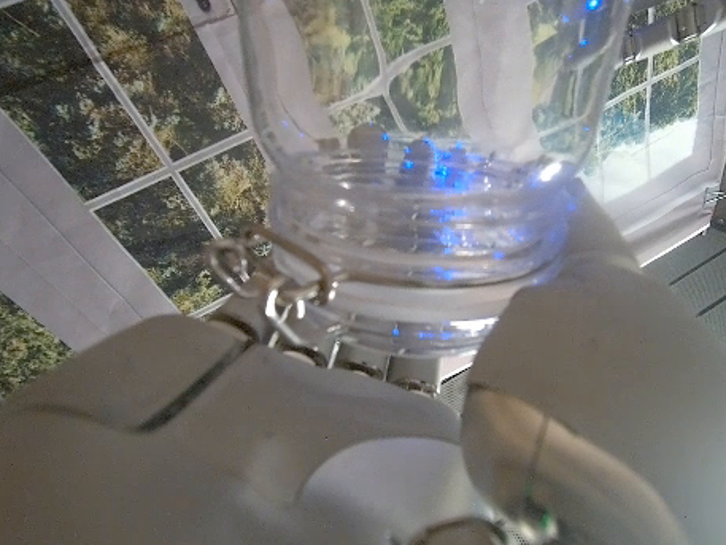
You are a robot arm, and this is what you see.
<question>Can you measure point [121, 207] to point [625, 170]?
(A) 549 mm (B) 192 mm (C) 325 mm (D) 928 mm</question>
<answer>(D)</answer>
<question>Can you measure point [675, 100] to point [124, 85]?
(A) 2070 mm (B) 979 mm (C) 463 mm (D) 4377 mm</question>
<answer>(B)</answer>
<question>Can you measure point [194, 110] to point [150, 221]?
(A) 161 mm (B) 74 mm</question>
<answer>(A)</answer>
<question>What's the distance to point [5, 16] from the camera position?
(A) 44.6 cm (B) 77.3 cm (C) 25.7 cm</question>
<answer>(A)</answer>
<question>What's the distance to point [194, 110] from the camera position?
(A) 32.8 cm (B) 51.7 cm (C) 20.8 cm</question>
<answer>(B)</answer>
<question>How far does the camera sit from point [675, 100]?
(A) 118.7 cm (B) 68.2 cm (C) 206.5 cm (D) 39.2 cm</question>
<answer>(B)</answer>
